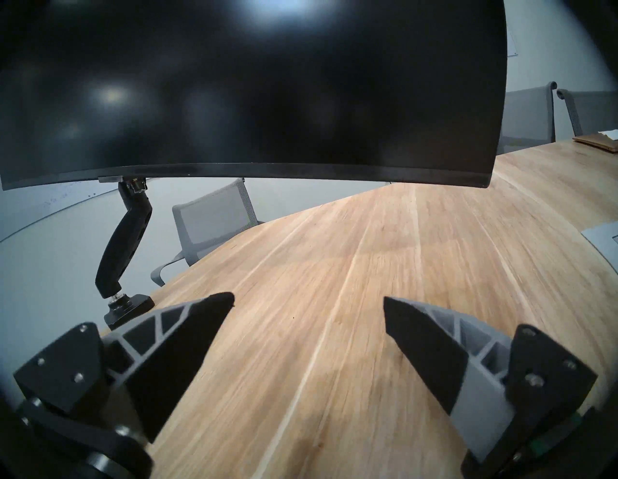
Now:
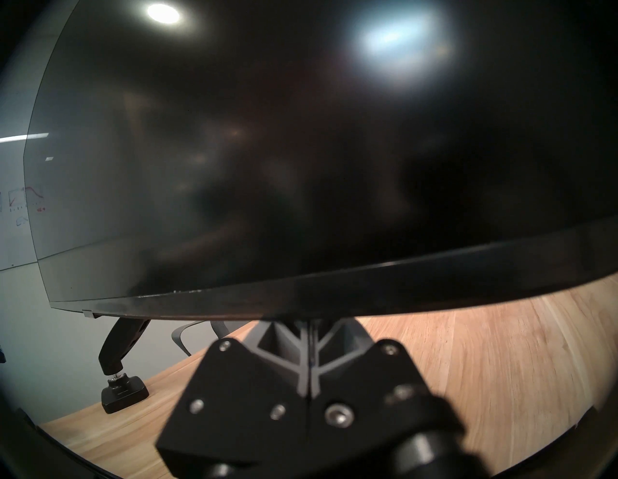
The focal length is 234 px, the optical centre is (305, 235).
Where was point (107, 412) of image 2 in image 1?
[115, 331]
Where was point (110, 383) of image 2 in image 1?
[111, 305]
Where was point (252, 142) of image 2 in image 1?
out of view
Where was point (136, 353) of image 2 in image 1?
hidden
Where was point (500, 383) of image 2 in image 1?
[460, 209]
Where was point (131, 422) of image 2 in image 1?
hidden
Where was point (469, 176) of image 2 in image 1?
out of view
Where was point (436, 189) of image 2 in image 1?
out of view
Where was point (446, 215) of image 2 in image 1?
out of view
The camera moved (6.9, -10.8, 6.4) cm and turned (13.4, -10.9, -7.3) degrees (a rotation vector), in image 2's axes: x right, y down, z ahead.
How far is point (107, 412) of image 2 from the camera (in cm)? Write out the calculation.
In image 1: (115, 331)
Lens distortion: too large to triangulate
Depth by eye ≈ 33.9 cm
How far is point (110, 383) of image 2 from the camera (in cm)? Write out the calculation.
In image 1: (111, 305)
Lens distortion: too large to triangulate
Depth by eye ≈ 39.8 cm
